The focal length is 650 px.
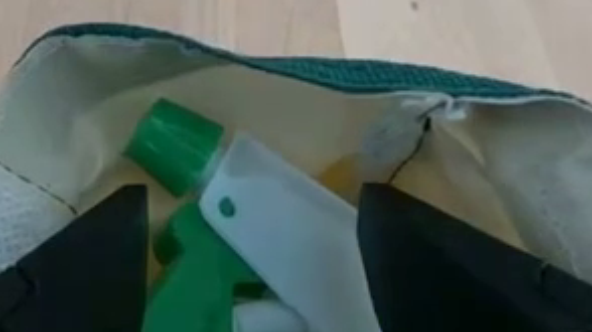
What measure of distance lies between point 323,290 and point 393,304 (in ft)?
0.089

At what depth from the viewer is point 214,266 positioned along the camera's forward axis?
0.397ft

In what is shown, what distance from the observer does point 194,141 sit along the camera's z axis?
12.3 centimetres

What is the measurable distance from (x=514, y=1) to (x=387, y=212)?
0.246m

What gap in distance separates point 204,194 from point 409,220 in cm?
4.3

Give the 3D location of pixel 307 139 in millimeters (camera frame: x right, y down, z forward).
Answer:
(2, -5, 131)

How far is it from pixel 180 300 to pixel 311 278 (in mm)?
24

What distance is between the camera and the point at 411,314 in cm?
9.3

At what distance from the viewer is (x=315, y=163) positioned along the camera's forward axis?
0.133m

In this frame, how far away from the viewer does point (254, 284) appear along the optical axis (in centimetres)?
12.4

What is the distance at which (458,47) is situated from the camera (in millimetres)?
292

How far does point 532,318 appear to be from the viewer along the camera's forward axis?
6.9 centimetres

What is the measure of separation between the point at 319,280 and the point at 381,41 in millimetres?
181

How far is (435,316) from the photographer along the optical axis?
8.6cm

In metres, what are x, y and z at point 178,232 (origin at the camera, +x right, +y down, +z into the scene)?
(-0.022, 0.012, 0.119)

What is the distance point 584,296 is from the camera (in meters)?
0.074

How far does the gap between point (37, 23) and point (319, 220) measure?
7.41 inches

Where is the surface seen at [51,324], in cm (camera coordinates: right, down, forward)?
(-2.3, 1.5, 6.1)
